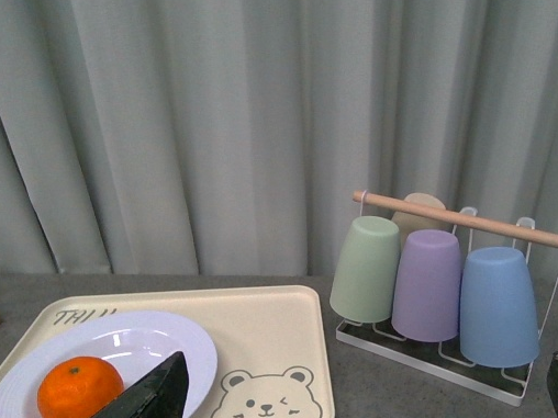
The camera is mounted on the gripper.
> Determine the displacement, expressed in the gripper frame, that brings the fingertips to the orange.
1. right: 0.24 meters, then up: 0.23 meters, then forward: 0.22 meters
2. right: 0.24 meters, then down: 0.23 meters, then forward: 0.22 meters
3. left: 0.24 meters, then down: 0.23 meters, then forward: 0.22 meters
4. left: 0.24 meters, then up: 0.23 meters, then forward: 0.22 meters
3
